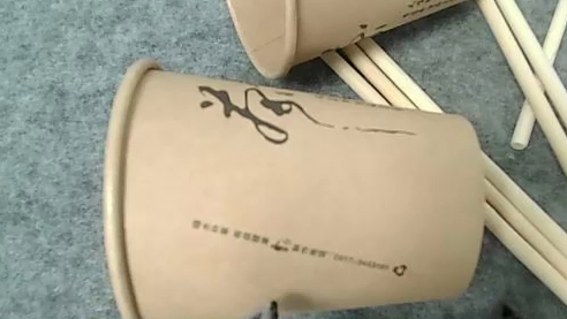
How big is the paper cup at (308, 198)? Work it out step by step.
Physical size ≈ 8.8 cm
Edges: (105, 198), (483, 198)
Size in the image = 483 − 105 = 378 px
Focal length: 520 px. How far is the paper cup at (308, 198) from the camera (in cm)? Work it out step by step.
Distance from the camera = focal length × physical size / size in the image = 520 × 8.8 / 378 = 12.1 cm
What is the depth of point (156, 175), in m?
0.115
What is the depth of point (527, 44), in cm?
19.3
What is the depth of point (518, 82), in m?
0.191
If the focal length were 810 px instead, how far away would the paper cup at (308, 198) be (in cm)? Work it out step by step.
Distance from the camera = focal length × physical size / size in the image = 810 × 8.8 / 378 = 18.9 cm
